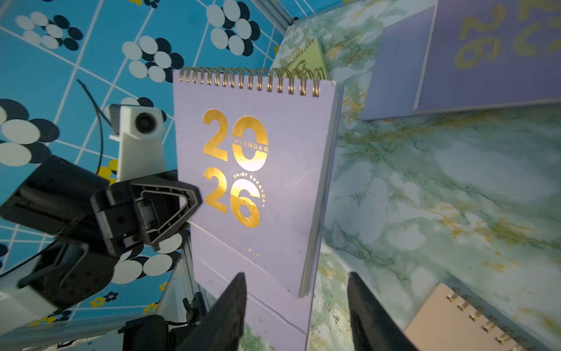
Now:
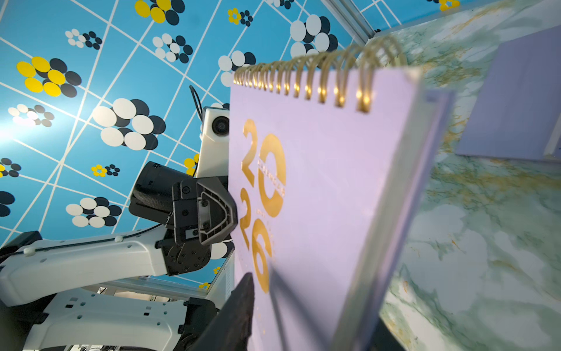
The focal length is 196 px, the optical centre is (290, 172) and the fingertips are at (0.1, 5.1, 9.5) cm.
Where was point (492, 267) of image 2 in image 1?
[391, 200]
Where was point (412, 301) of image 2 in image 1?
[343, 246]
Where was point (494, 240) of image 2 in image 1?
[390, 181]
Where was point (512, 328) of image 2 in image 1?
[405, 239]
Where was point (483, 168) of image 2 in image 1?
[380, 128]
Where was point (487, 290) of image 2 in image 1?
[389, 218]
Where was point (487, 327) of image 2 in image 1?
[391, 244]
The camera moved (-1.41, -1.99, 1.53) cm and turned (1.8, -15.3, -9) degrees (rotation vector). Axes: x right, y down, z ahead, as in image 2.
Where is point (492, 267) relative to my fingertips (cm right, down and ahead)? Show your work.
Match in image 1: (391, 200)
Lens distortion: small, but non-square pixels can throw off triangulation
Depth ≈ 18.3 cm
Right of the camera ≈ 18.8 cm
Down from the camera ≈ 8.3 cm
From the fingertips = (right, down, depth) − fingertips = (18.8, 8.3, 18.3) − (0.1, 5.1, 9.5) = (18.7, 3.2, 8.8) cm
Between the fingers? no
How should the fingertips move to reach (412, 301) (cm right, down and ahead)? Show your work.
Match in image 1: (343, 246)
Lens distortion: small, but non-square pixels can throw off triangulation
Depth ≈ 21.9 cm
Right of the camera ≈ 13.5 cm
Down from the camera ≈ 13.5 cm
From the fingertips = (right, down, depth) − fingertips = (13.5, 13.5, 21.9) − (0.1, 5.1, 9.5) = (13.4, 8.4, 12.4) cm
Between the fingers? no
